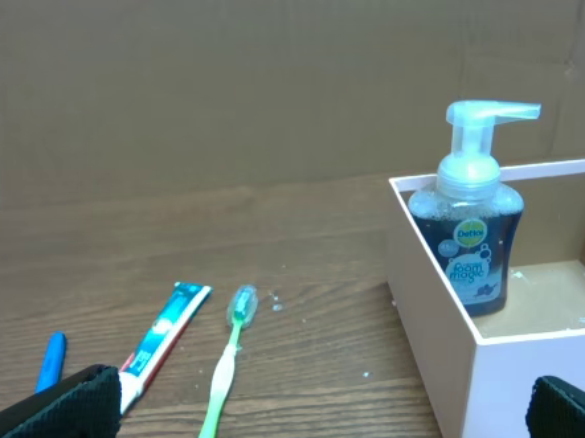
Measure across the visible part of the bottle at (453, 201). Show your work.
True size ≈ 7.8 cm
Endpoints: (412, 194), (520, 213)
Size in the image = √((520 − 412)² + (213 − 194)²) = 110 px
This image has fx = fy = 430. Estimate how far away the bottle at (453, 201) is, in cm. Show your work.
Distance = focal length × true size ÷ size in the image = 430 × 7.8 ÷ 110 = 30.5 cm
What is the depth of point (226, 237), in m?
0.494
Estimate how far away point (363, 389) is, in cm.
29.7
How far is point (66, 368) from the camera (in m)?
0.333
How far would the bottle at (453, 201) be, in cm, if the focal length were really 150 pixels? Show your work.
Distance = focal length × true size ÷ size in the image = 150 × 7.8 ÷ 110 = 10.6 cm
